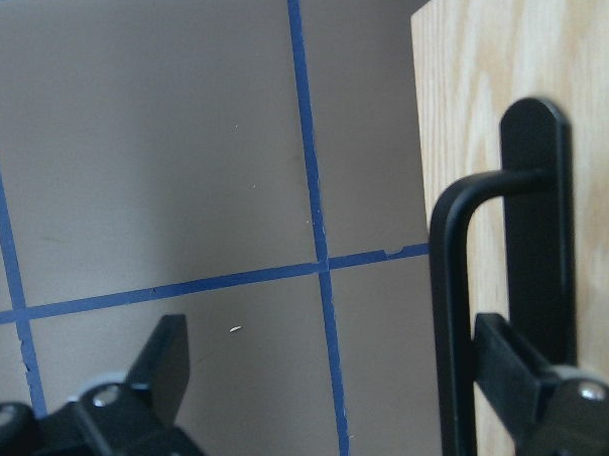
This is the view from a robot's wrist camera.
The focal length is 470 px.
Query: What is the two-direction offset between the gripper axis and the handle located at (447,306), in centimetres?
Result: 3.2 to the right and 1.8 up
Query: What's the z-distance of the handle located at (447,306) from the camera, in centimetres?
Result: 13.2
